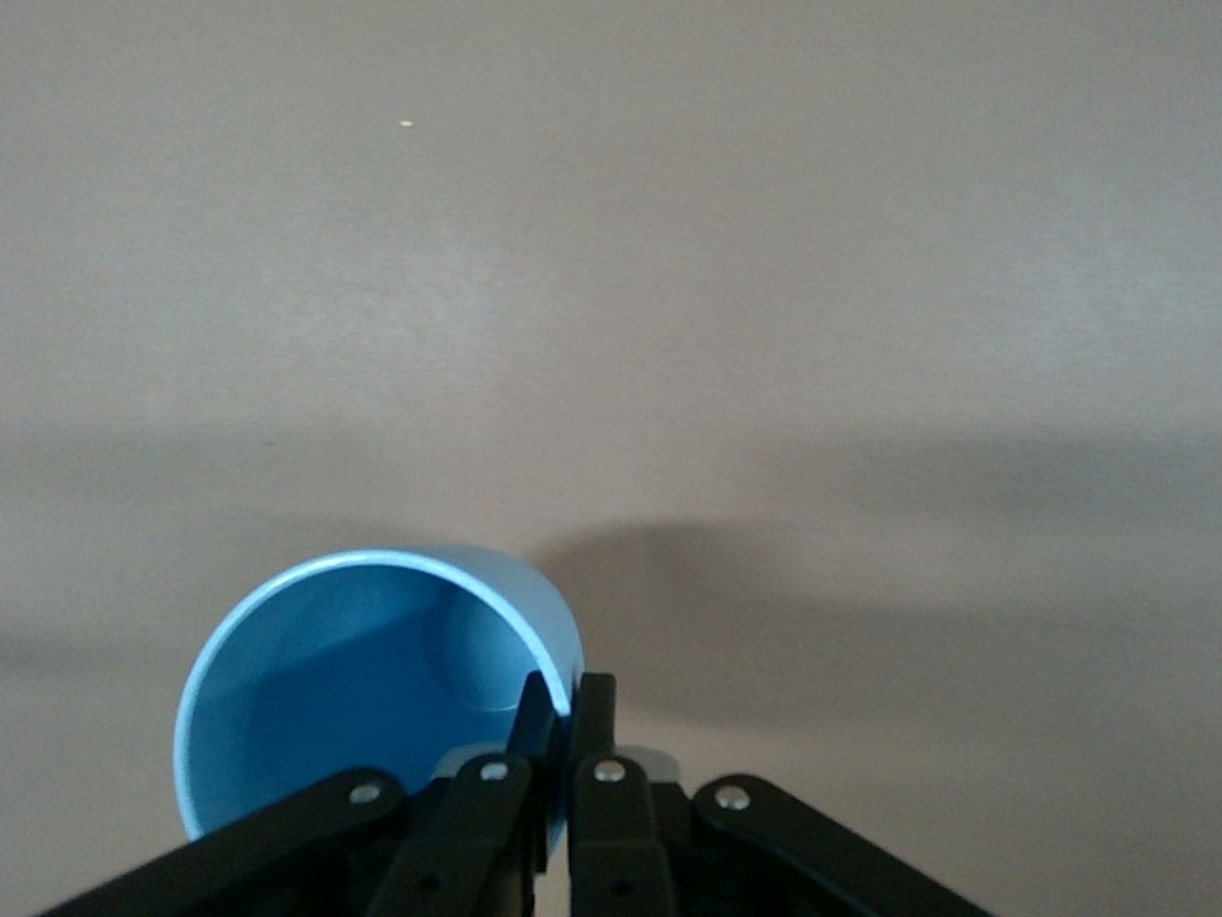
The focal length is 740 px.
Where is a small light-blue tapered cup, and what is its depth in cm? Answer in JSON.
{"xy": [388, 660], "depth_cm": 20.7}
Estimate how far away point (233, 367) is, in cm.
28.8
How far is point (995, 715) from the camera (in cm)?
27.2
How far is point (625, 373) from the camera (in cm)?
27.3
